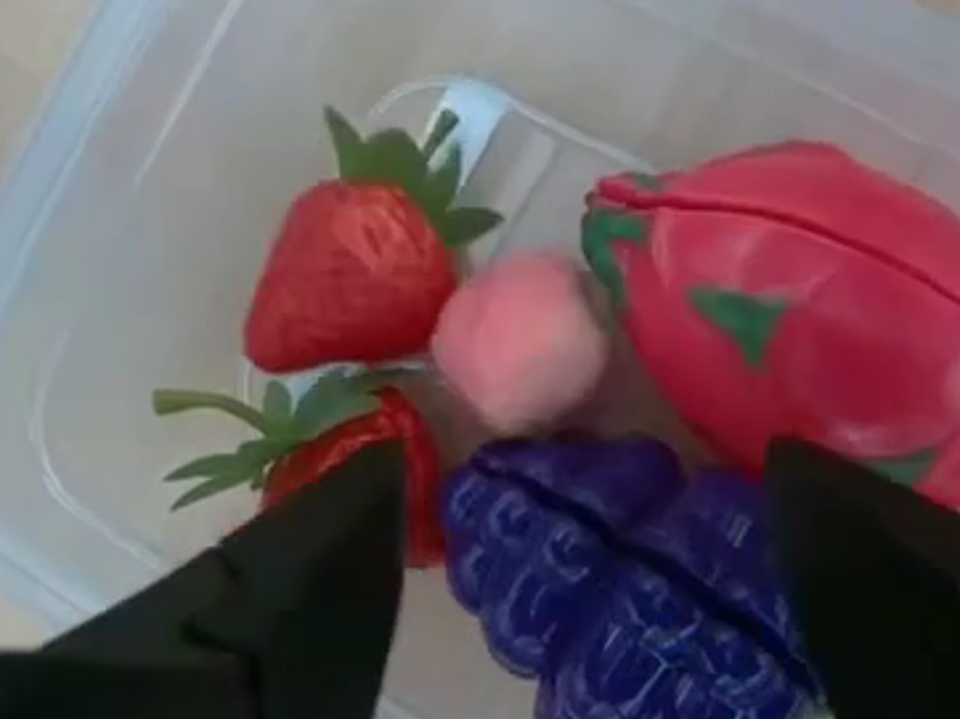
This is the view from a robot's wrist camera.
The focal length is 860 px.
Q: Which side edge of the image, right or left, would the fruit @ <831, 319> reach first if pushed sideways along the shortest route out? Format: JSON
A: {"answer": "right"}
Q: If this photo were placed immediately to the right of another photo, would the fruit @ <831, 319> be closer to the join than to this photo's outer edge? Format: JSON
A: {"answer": "no"}
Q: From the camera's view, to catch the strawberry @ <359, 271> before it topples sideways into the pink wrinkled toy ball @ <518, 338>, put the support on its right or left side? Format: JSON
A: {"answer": "right"}
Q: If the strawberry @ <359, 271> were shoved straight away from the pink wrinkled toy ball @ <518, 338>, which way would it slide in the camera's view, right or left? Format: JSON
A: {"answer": "left"}
